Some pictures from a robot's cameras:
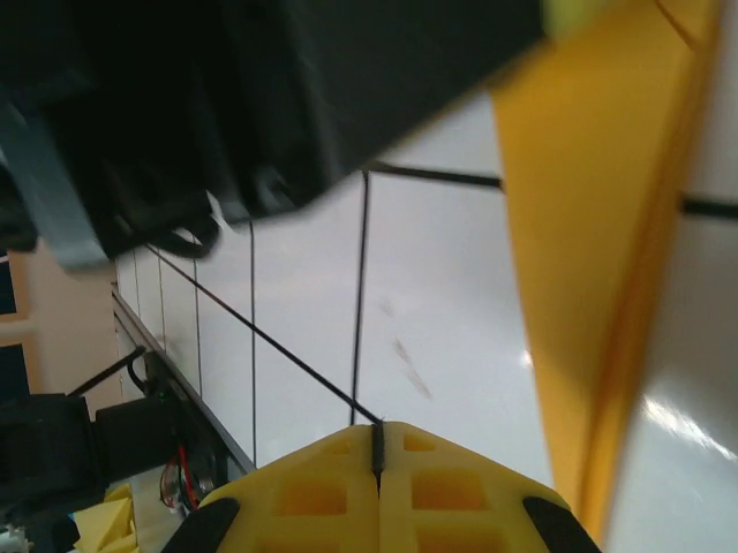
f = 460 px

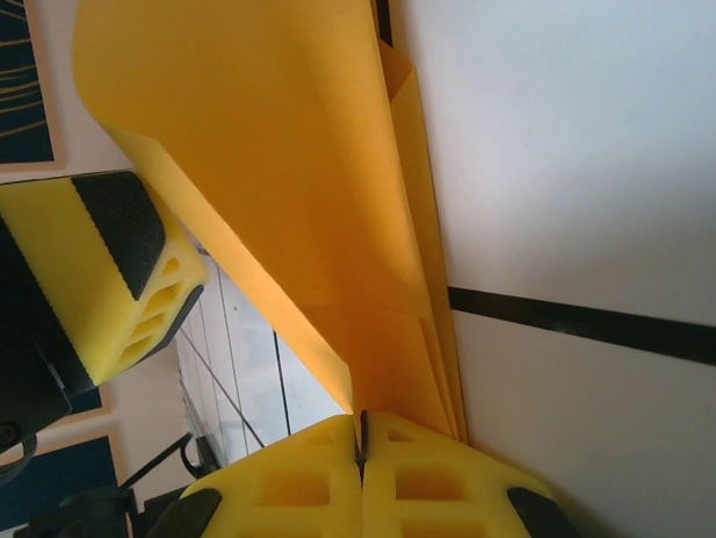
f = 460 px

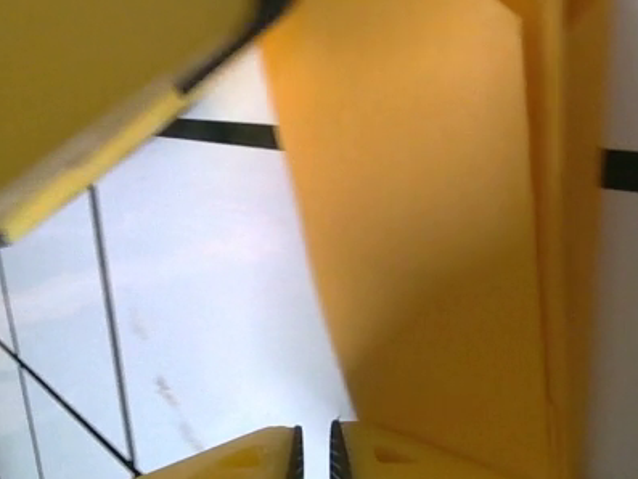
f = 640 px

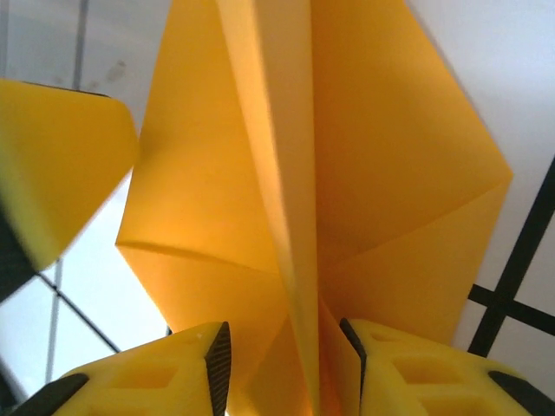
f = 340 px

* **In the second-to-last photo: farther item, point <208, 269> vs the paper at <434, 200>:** Point <208, 269>
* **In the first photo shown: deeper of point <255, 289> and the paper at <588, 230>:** Point <255, 289>
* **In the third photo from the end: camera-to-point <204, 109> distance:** 8.6 cm
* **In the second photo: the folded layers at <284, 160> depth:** 8.6 cm
